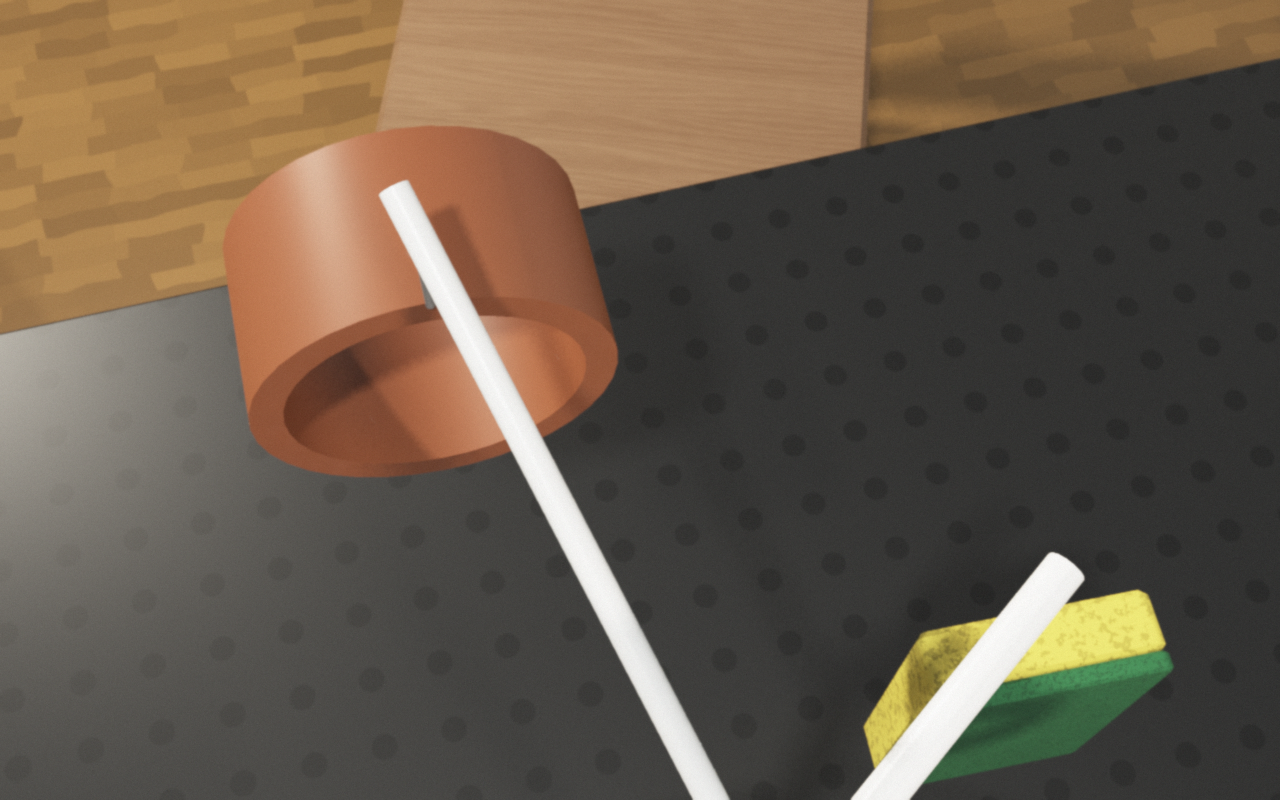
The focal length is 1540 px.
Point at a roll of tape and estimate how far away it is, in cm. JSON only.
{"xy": [364, 283], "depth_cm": 34.6}
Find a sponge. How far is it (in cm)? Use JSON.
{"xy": [1039, 692], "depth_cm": 44.0}
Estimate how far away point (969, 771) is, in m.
0.53
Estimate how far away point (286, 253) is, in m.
0.36
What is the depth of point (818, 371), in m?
0.76
